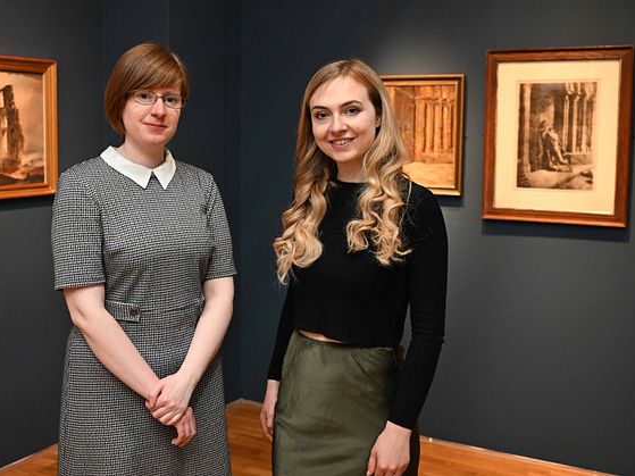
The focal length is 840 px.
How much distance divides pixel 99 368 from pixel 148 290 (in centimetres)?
24

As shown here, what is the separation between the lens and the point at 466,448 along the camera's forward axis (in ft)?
14.1

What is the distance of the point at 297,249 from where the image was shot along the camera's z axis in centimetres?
210

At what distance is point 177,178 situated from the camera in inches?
92.1

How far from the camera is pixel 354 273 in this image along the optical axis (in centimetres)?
203

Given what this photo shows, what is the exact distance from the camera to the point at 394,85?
4.28 m

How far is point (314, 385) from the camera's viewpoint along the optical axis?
2051 millimetres

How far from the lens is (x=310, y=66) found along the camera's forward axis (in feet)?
15.0

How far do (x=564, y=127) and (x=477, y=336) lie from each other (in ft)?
3.61

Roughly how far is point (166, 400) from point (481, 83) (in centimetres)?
253

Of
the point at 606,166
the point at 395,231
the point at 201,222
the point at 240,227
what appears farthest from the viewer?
the point at 240,227

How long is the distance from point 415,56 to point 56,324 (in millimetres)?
2225

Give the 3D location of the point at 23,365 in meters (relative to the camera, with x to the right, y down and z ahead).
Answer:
(-1.39, 0.60, 3.95)

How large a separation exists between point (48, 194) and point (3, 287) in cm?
49

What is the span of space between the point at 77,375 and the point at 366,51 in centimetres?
267

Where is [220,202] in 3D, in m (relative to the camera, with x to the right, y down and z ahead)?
(-0.28, -0.10, 2.47)

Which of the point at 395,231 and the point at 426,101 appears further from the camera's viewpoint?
the point at 426,101

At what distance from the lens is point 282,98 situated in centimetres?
466

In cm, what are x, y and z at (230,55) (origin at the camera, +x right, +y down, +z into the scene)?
(-49, -102, 468)

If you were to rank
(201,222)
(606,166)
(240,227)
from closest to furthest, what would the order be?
1. (201,222)
2. (606,166)
3. (240,227)

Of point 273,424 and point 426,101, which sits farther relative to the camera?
point 426,101

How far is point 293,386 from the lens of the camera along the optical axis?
2095mm

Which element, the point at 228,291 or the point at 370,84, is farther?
the point at 228,291
